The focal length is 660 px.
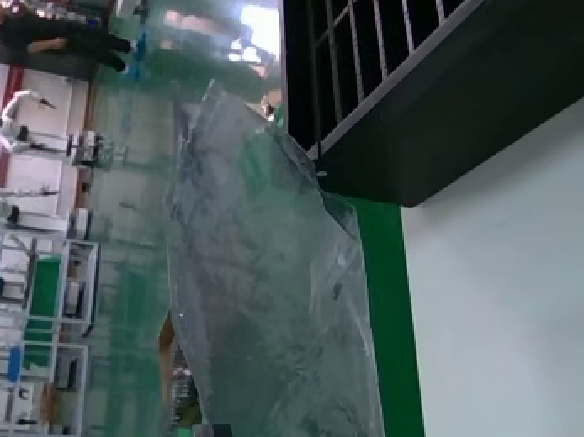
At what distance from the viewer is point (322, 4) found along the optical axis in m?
0.726

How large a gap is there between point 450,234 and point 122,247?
18.001 ft

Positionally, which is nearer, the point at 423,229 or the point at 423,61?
the point at 423,61

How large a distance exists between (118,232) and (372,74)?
569.8 centimetres

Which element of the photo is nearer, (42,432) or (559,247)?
(559,247)

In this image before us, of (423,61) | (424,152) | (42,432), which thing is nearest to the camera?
(423,61)

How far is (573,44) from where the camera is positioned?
1.603 feet

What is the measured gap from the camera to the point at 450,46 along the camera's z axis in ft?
1.571

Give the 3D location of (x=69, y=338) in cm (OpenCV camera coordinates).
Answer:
(-224.7, 122.6, 647.3)

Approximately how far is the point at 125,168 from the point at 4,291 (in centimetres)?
177.9

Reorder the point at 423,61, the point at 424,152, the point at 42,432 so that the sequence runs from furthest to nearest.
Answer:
the point at 42,432 → the point at 424,152 → the point at 423,61

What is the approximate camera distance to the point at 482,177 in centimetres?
64.0

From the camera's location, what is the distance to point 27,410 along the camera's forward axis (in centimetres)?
630.8

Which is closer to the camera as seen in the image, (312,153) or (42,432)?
(312,153)

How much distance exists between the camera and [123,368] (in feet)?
16.683

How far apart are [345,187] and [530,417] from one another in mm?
258

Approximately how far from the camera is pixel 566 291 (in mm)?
537

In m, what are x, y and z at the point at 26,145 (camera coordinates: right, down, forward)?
(-3.147, -0.868, 7.467)

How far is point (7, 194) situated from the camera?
7.140 metres

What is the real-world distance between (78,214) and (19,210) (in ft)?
2.206

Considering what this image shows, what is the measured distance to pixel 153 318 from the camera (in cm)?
445.3

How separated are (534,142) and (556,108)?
0.116ft

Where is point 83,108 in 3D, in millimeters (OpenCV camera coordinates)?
(-2699, -1430, 8260)
